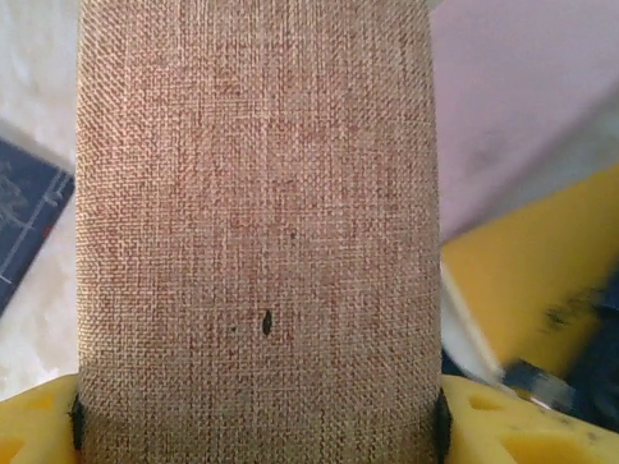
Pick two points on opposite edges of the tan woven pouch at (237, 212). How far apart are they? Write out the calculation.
Actual size ≈ 5.6 cm
Edge pixels: (78, 212), (438, 212)
Size in pixels = 438 - 78 = 360 px
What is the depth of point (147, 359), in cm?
7.2
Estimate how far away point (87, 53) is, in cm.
7.7
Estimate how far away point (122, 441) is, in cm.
7.2
